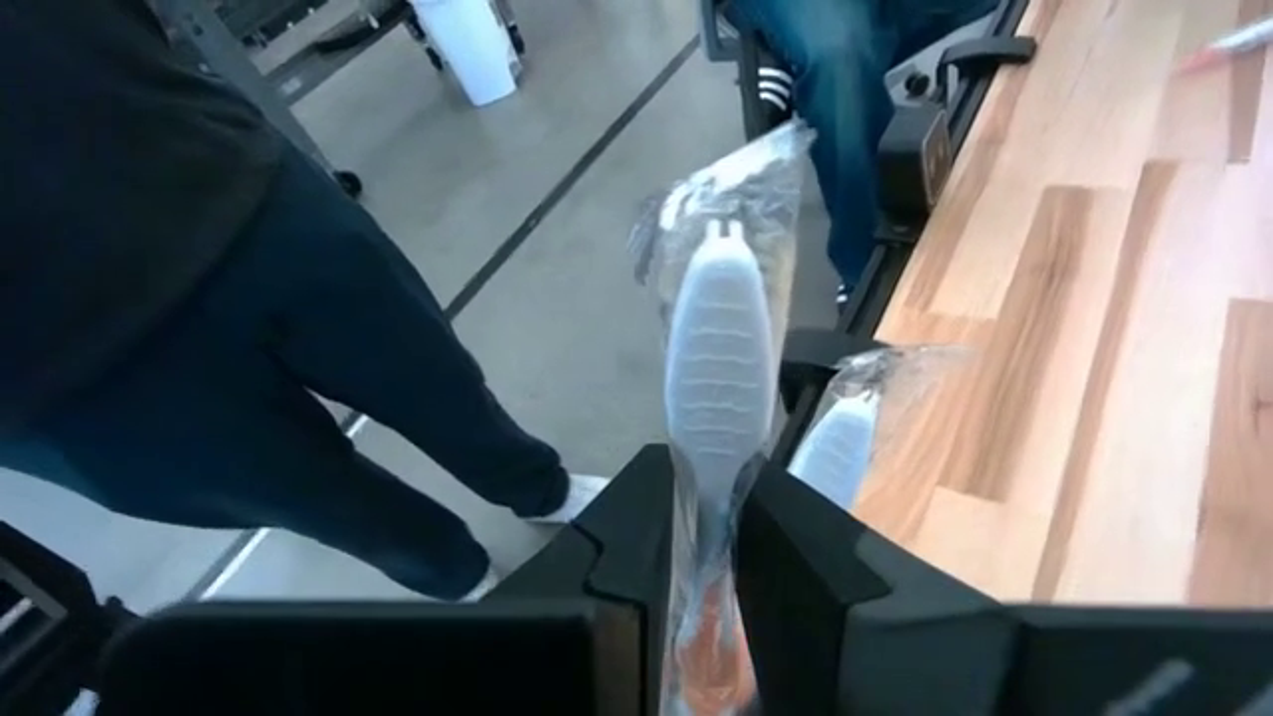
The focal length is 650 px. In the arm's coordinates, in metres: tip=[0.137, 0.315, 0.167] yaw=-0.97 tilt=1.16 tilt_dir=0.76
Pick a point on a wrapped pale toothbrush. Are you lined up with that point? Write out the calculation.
Wrapped pale toothbrush: at (715, 347)
Where the gripper would land, going straight down: (698, 470)
Gap right in the picture ≈ 0.011 m
Gap up in the picture ≈ 0.000 m
Picture right, in the arm's axes = (cos(yaw), sin(yaw)) = (cos(-0.97), sin(-0.97)) = (0.565, -0.825)
Picture up, in the arm's axes = (-sin(yaw), cos(yaw)) = (0.825, 0.565)
Move = gap right · picture right + gap up · picture up = 0.011 · (0.565, -0.825) + 0.000 · (0.825, 0.565) = (0.006, -0.009) m
Goal = tip + move = (0.137, 0.315) + (0.006, -0.009) = (0.143, 0.306) m
Length of the move = √(0.006² + (-0.009)²) = 0.011 m
Lined up (within 0.02 m)? 0.011 < 0.02, so yes
